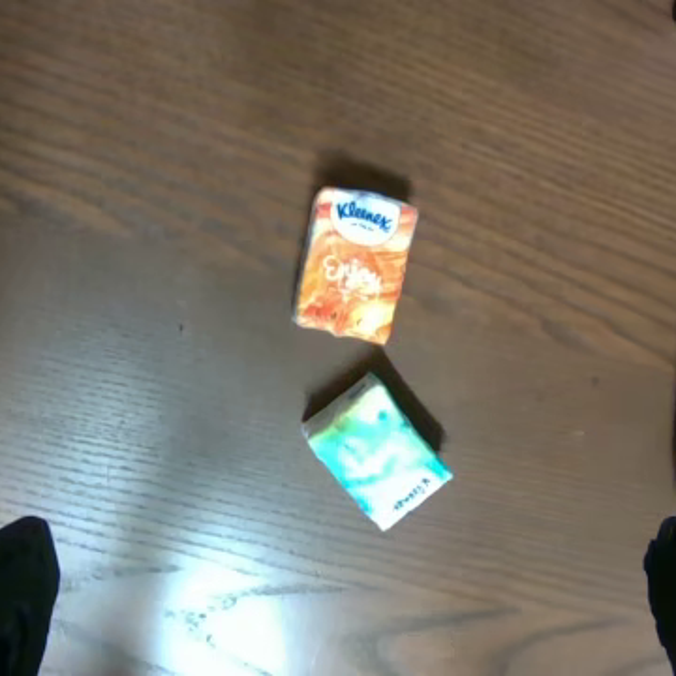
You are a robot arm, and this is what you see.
**Question:** What is the separation between the fingertips and the green packet at (382, 460) (centimetres)? Tell me briefly.
**Answer:** Around 24.2 centimeters to the green packet at (382, 460).

**Question:** What is the separation between the fingertips and the orange packet at (365, 224) (centimetres)? Tell me briefly.
**Answer:** Around 23.5 centimeters to the orange packet at (365, 224).

